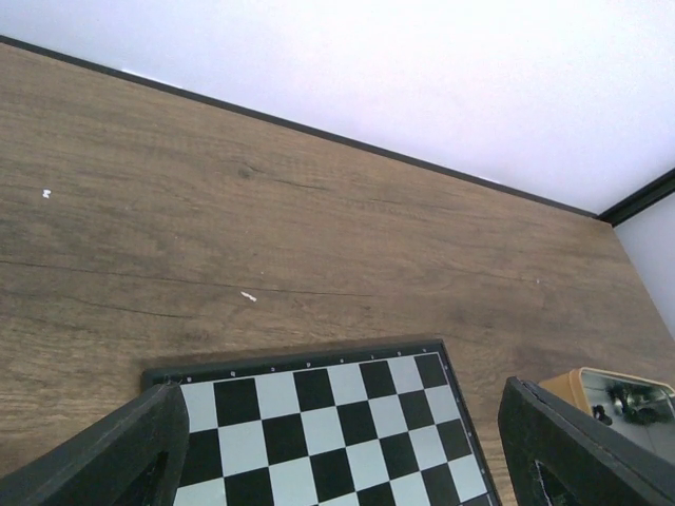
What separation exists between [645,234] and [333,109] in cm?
67.8

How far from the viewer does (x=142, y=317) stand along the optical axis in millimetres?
317

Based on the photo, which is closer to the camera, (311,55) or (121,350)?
(121,350)

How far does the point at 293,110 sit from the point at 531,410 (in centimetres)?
51.2

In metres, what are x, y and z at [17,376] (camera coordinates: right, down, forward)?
(-0.208, 0.077, 0.262)

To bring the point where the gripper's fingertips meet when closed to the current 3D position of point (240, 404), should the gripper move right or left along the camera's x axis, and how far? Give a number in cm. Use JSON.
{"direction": "left", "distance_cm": 7.4}

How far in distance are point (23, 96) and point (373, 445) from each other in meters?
0.431

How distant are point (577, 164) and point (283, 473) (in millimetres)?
689

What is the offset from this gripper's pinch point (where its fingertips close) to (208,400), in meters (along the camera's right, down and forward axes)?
(-0.096, 0.067, 0.197)

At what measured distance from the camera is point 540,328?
537 millimetres

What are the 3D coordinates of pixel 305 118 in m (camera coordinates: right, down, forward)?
(-0.048, -0.182, 0.546)

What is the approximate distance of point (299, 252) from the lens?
0.420m

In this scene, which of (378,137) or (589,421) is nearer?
(589,421)

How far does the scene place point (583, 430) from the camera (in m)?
0.066

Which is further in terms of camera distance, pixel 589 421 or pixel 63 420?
pixel 63 420

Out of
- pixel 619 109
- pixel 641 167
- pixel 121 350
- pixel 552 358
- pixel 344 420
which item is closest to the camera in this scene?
pixel 121 350

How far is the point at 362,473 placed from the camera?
0.315 meters

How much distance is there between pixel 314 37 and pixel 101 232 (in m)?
0.302

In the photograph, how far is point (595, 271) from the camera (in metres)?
0.684

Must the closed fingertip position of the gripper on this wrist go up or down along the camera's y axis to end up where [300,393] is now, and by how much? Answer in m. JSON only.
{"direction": "down", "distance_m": 0.074}

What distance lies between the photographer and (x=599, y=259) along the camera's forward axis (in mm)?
712

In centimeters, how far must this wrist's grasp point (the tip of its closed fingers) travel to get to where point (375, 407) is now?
27.3

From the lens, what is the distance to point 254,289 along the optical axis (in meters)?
0.375

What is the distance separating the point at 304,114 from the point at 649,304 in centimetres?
66.9

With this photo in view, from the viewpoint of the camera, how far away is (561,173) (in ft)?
2.371

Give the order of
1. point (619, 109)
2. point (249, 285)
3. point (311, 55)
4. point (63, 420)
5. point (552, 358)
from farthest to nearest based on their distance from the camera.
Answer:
point (619, 109), point (552, 358), point (311, 55), point (249, 285), point (63, 420)

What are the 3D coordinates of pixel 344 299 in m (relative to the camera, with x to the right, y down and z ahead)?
(0.003, 0.043, 0.416)
